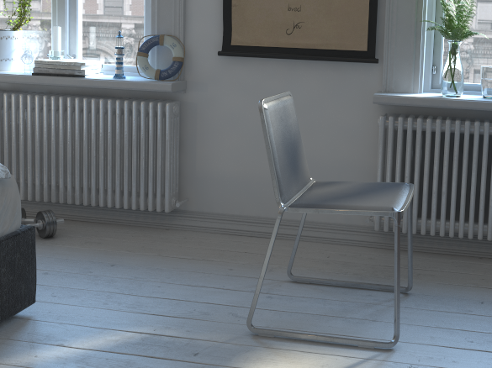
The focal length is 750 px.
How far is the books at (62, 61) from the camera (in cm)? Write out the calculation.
Endpoints: (35, 59), (102, 63)
Actual size ≈ 33.9 cm
Size in pixels = sqrt((102 - 35)^2 + (63 - 59)^2) = 67 px
Depth = focal length * actual size / size in pixels = 750 * 33.9 / 67 = 379.5 cm
